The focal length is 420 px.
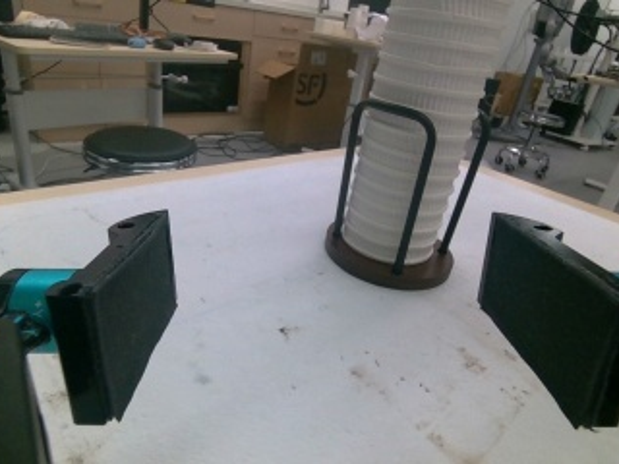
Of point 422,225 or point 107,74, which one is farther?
point 107,74

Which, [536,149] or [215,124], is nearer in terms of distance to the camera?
[215,124]

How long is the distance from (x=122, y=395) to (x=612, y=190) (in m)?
2.85

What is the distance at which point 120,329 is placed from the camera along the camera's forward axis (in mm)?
74

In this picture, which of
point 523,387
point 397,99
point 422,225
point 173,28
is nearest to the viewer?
point 523,387

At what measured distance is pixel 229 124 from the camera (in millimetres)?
2827

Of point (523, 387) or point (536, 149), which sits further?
point (536, 149)

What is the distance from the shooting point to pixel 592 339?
2.91 inches

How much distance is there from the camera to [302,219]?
0.41 meters

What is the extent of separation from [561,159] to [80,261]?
4.17 meters

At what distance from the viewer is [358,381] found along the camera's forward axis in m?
0.23

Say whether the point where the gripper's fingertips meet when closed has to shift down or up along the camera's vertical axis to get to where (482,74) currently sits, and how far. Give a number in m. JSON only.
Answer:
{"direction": "up", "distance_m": 0.108}

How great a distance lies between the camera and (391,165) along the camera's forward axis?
0.980 feet

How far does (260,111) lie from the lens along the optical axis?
115.42 inches

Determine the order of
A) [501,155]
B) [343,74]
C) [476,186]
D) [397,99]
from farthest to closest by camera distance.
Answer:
[501,155]
[343,74]
[476,186]
[397,99]

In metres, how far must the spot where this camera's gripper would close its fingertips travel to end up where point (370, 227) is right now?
0.21

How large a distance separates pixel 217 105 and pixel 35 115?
1.28 metres

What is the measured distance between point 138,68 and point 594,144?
13.868 feet

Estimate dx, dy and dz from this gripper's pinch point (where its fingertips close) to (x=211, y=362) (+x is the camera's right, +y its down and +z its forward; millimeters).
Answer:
(-58, 65, 112)

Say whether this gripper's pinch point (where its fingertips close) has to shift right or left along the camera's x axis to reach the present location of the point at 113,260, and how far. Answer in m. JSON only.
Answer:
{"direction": "left", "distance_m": 0.042}

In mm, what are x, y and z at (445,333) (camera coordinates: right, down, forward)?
(90, 67, 281)

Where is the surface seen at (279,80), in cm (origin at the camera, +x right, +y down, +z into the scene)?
(-19.0, -94.9, 260.5)

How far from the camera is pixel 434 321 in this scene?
0.29m

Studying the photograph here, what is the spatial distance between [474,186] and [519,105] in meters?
3.78

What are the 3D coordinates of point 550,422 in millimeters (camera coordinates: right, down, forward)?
(128, 101, 228)

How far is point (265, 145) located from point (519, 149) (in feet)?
6.69

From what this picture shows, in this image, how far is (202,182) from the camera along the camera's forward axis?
0.45m
